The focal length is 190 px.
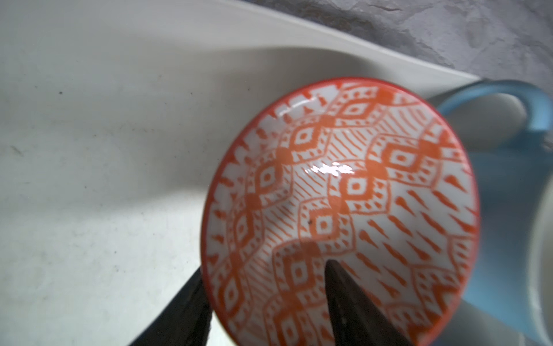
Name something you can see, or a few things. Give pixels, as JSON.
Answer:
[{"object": "patterned bowl", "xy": [337, 195]}]

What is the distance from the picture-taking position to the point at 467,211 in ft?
0.287

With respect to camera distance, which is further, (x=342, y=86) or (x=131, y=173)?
(x=131, y=173)

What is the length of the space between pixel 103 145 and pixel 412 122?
0.572 ft

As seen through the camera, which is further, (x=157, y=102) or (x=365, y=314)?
(x=157, y=102)

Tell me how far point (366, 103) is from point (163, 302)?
17.1 cm

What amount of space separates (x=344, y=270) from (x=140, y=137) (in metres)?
0.139

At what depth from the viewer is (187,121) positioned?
0.446 ft

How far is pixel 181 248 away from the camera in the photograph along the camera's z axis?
0.136m

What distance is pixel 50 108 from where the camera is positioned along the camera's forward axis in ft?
0.374

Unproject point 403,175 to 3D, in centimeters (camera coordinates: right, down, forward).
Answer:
(6.9, 0.6, 10.2)

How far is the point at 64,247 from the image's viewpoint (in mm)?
118

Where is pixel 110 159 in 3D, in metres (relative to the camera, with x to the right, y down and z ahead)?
(-0.103, -0.002, 0.123)

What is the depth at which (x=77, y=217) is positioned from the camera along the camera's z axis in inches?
4.69

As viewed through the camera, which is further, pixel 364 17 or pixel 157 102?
pixel 364 17

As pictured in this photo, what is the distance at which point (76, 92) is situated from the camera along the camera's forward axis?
0.117m

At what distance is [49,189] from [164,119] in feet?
0.246

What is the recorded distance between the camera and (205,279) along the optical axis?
0.068 m
